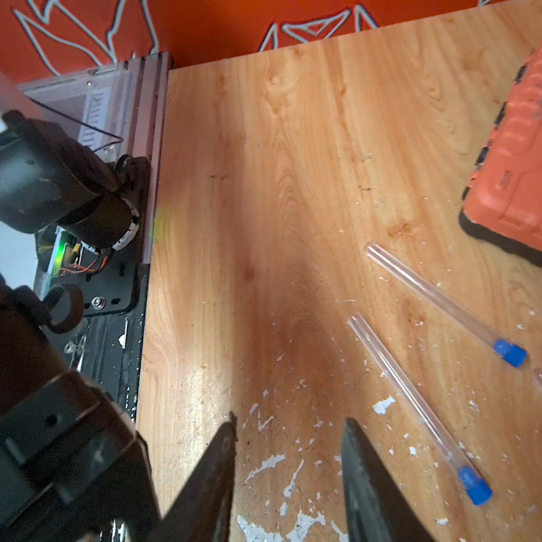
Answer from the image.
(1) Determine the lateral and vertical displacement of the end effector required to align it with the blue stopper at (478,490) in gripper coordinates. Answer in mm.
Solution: Go 138 mm to the right and 152 mm down.
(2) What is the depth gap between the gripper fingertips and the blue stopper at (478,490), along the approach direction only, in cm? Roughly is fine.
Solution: 7 cm or so.
